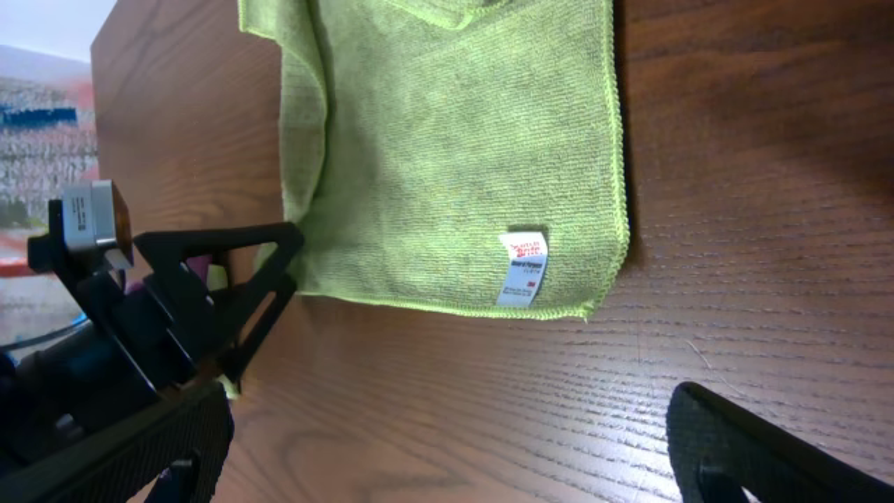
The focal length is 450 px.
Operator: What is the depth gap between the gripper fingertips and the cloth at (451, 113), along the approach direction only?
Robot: 175 mm
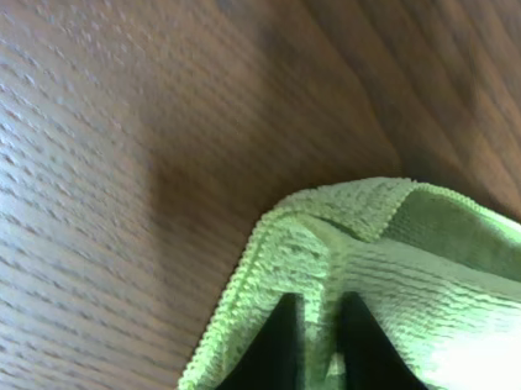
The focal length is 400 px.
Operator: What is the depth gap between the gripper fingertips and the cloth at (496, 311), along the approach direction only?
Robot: 32 mm
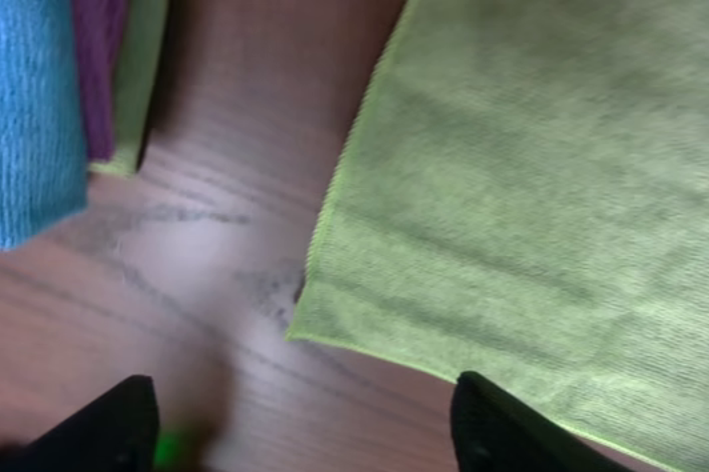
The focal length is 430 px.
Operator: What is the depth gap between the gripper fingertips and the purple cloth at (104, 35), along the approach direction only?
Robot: 91 mm
